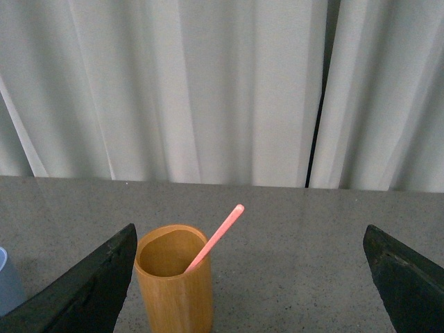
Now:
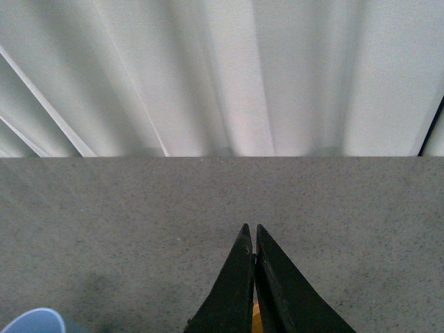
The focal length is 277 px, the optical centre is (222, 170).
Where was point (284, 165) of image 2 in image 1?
[207, 189]
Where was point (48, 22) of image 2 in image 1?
[41, 61]
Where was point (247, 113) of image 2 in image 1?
[181, 144]
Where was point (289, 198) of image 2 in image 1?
[207, 209]
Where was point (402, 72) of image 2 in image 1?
[279, 121]
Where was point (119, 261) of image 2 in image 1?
[55, 248]
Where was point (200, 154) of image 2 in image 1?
[141, 179]
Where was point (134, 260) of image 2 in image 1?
[69, 247]
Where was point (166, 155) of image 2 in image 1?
[112, 178]
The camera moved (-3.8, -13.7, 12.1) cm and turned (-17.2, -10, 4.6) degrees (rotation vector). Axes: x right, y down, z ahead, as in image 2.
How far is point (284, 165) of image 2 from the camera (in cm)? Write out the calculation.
In image 1: (207, 189)
Lens distortion: small
With the camera's turn undone = (207, 189) rotated by (17.2, 10, -4.6) degrees = (254, 104)
Parallax in y = 104 - 165 = -61 px
Pixels from centre = 104 - 170 = -66 px
Depth = (focal length * move down - pixels from centre * move ahead) / parallax = (277 * (-13.7) - (-66) * 12.1) / (-61) = (-3794.9 - (-798.6)) / (-61) = -2996.3 / (-61) = 49.1 cm
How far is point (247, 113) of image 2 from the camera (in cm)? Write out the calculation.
In image 1: (181, 144)
Lens distortion: small
With the camera's turn undone = (181, 144) rotated by (17.2, 10, -4.6) degrees = (223, 57)
Parallax in y = 57 - 113 = -56 px
Pixels from centre = 57 - 170 = -113 px
Depth = (focal length * move down - pixels from centre * move ahead) / parallax = (277 * (-13.7) - (-113) * 12.1) / (-56) = (-3794.9 - (-1367.3)) / (-56) = -2427.6 / (-56) = 43.4 cm
